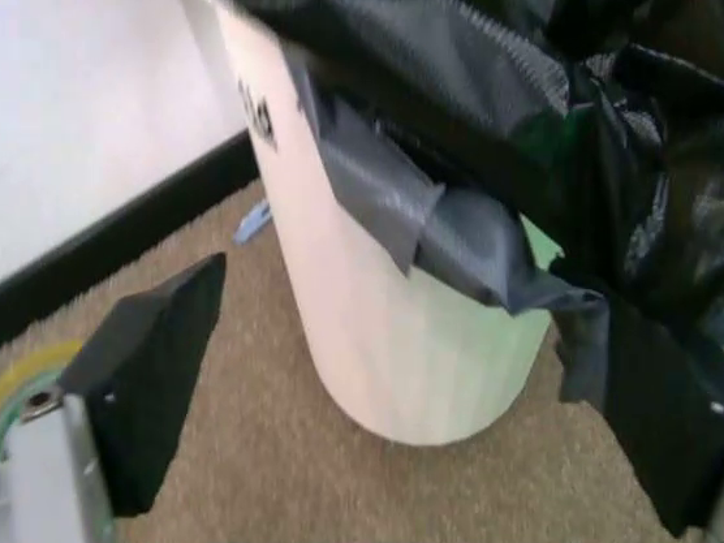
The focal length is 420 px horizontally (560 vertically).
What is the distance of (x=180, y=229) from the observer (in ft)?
1.56

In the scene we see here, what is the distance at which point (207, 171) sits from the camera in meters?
0.47

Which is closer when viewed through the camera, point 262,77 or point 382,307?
point 262,77

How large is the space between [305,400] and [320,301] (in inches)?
4.96

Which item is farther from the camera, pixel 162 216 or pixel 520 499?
pixel 162 216

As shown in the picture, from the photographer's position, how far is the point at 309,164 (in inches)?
7.33

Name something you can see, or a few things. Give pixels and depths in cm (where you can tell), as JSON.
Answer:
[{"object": "garbage bag", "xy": [561, 124]}, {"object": "trash bin", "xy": [405, 347], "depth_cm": 24.6}]

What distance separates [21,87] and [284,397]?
0.29 meters

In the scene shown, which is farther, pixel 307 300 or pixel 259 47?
pixel 307 300

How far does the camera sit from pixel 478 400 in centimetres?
28.4

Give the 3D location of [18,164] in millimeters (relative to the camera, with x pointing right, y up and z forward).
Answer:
(-297, 69, 354)

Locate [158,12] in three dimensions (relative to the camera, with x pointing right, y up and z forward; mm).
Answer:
(-188, 179, 382)

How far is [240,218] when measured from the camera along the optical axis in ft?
1.58

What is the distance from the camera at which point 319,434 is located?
34.3 centimetres

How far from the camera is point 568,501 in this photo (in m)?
0.30

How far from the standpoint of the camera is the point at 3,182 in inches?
13.84

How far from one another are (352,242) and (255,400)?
0.20 meters

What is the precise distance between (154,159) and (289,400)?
0.24 m
